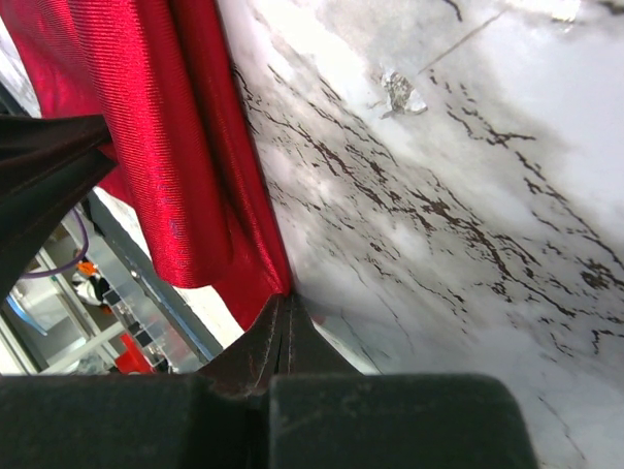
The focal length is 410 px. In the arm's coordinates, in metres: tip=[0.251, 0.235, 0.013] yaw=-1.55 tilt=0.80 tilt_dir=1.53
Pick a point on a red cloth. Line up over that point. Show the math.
Red cloth: pixel (141, 62)
Where the gripper would land: (293, 299)
Gap right in the image ≈ -0.022 m
Gap up in the image ≈ 0.086 m
Image right, in the arm's axes = (cos(yaw), sin(yaw)) = (cos(-1.55), sin(-1.55)) = (0.021, -1.000)
Image up, in the arm's axes = (-sin(yaw), cos(yaw)) = (1.000, 0.021)
Move = gap right × image right + gap up × image up = -0.022 × (0.021, -1.000) + 0.086 × (1.000, 0.021) = (0.086, 0.024) m
New position = tip + move = (0.251, 0.235) + (0.086, 0.024) = (0.337, 0.259) m
Distance to move = √(0.086² + 0.024²) = 0.089 m
Lined up already (within 0.02 m)? 0.089 ≥ 0.02, so no
